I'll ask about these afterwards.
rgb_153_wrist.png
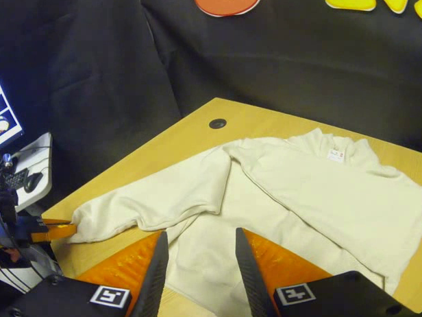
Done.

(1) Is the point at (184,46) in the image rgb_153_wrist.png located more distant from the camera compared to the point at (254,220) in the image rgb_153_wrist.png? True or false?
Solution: true
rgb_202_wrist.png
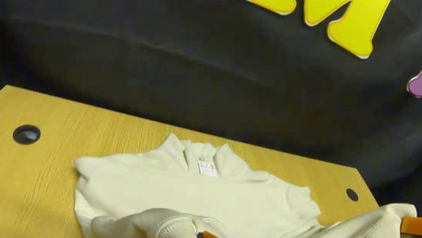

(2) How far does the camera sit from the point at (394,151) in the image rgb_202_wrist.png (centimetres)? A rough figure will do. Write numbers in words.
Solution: sixty-eight centimetres
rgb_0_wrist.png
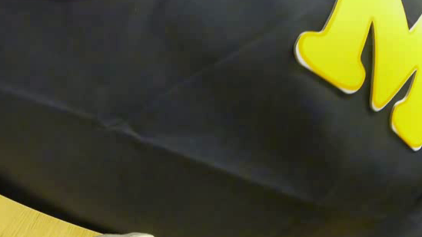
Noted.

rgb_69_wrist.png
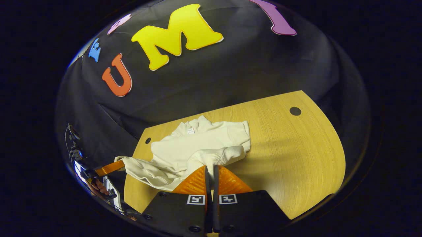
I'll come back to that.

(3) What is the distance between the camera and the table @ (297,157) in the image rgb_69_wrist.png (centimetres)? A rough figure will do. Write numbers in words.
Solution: twenty-four centimetres
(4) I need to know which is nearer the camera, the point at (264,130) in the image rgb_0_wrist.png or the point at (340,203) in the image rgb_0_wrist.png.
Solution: the point at (264,130) in the image rgb_0_wrist.png
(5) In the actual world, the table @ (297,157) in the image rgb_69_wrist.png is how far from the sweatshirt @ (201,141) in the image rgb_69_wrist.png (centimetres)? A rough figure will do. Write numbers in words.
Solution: thirty-seven centimetres
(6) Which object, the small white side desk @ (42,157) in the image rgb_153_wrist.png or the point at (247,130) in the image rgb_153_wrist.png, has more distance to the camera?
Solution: the small white side desk @ (42,157) in the image rgb_153_wrist.png
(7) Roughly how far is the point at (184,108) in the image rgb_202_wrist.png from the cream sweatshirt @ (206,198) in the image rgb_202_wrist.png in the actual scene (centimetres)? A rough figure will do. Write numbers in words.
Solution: twenty-three centimetres
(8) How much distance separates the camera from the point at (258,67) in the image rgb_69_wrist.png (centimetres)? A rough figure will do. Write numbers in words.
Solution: thirty-eight centimetres
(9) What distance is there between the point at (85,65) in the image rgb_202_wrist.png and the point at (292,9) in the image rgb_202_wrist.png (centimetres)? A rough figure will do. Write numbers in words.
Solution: forty-one centimetres
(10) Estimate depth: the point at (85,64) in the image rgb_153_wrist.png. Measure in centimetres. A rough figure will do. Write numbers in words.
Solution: seventy-six centimetres
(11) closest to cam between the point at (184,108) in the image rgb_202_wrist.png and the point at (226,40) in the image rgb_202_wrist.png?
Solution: the point at (226,40) in the image rgb_202_wrist.png
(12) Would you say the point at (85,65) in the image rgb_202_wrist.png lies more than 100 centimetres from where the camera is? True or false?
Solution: false
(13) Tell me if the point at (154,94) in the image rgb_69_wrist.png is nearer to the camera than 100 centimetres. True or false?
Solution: true
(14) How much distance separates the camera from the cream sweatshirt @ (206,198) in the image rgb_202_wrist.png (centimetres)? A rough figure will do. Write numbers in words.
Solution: thirty-seven centimetres
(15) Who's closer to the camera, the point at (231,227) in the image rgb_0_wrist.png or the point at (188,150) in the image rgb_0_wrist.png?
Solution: the point at (188,150) in the image rgb_0_wrist.png
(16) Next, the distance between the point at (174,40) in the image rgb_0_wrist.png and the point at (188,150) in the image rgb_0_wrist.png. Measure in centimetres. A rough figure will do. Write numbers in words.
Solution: thirteen centimetres
